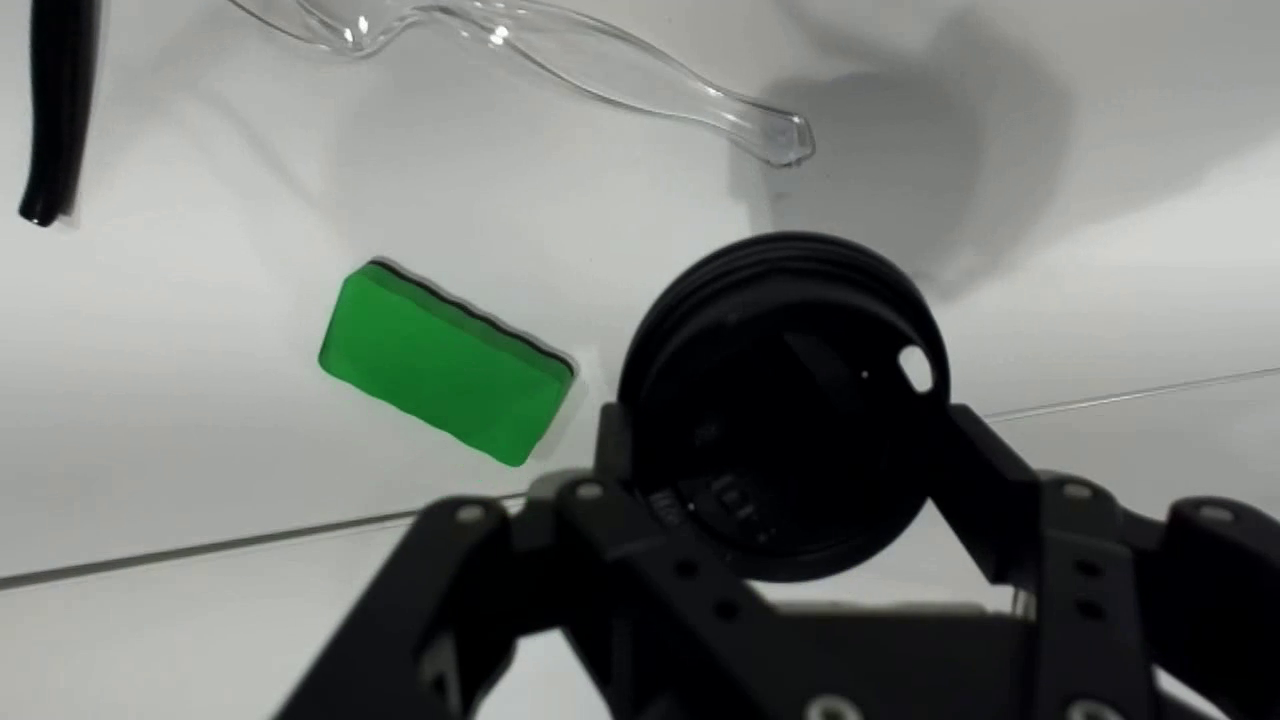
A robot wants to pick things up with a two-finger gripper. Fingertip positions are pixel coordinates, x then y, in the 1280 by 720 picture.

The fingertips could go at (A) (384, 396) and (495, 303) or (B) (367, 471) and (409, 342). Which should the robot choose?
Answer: A

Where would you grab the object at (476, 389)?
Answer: [[456, 446], [510, 294]]

